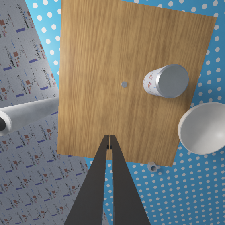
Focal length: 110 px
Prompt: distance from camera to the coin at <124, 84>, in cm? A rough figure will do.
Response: roughly 35 cm

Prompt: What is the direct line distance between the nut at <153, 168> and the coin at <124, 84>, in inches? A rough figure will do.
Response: roughly 13 in

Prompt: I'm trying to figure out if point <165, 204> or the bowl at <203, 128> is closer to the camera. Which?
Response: the bowl at <203, 128>

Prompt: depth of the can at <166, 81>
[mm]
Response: roughly 246 mm

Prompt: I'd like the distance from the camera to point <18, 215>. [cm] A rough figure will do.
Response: roughly 157 cm

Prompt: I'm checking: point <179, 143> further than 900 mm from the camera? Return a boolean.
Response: false

